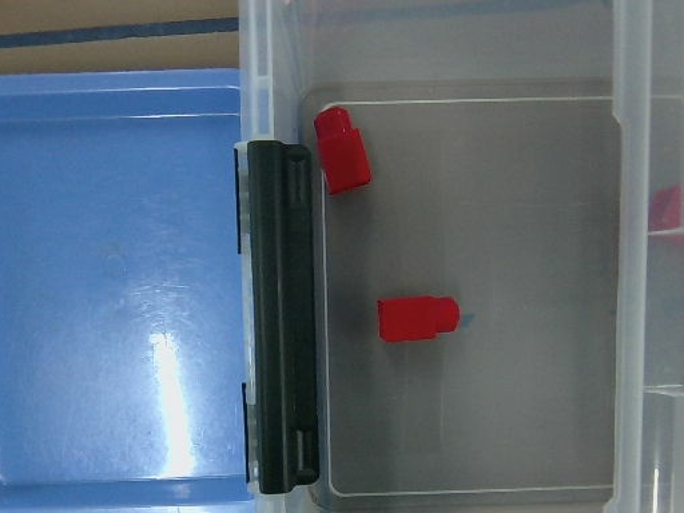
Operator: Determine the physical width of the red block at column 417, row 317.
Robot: Something like 3.2 cm.
